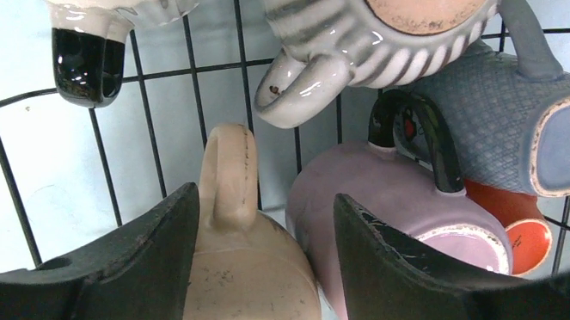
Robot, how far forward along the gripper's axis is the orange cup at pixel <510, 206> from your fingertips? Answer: Still 0.026 m.
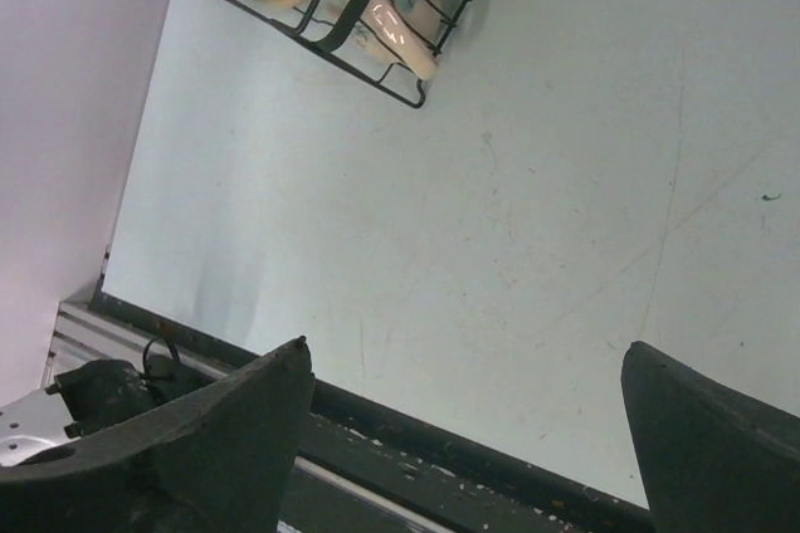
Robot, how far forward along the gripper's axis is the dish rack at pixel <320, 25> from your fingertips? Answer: Still 0.299 m.
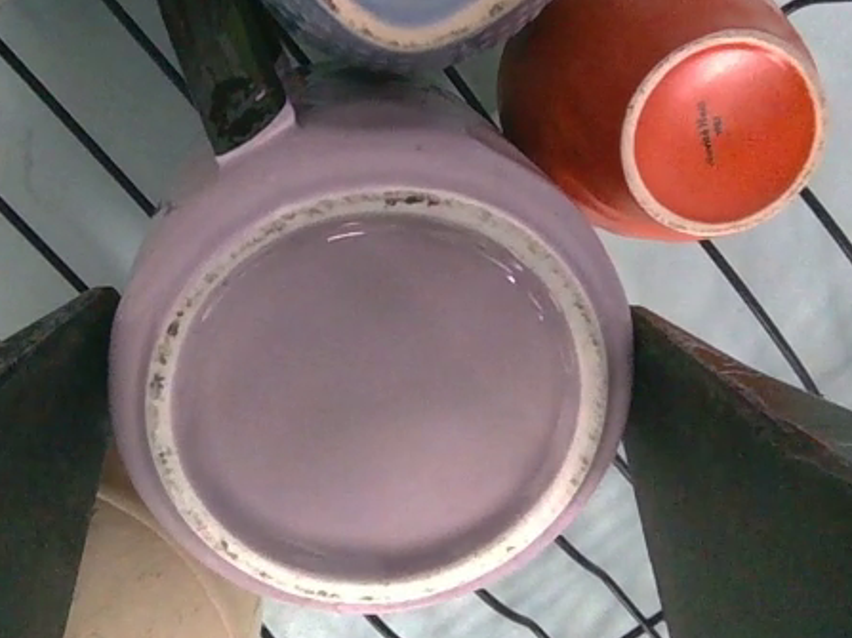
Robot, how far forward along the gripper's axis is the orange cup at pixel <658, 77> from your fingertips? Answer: Still 0.030 m.
